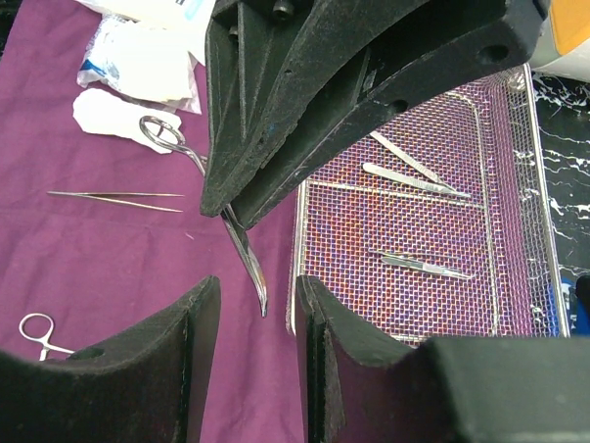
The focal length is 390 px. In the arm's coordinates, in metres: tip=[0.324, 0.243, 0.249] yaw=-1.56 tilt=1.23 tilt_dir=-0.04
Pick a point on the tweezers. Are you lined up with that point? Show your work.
Tweezers: pixel (102, 196)
Spot straight below the gripper: (231, 339)
Offset right in the image ≈ -0.134 m
Offset up in the image ≈ 0.138 m
Image right, in the arm's axes = (cos(yaw), sin(yaw)) = (cos(-1.56), sin(-1.56)) = (0.011, -1.000)
Image up, in the arm's axes = (-sin(yaw), cos(yaw)) = (1.000, 0.011)
Move = offset right * image right + offset up * image up = -0.134 * (0.011, -1.000) + 0.138 * (1.000, 0.011) = (0.137, 0.136) m
Goal = tip + move = (0.324, 0.243) + (0.137, 0.136) = (0.461, 0.379) m
Distance to move = sqrt(0.137^2 + 0.136^2) = 0.193 m
Lined up (within 0.02 m)? 0.193 >= 0.02, so no
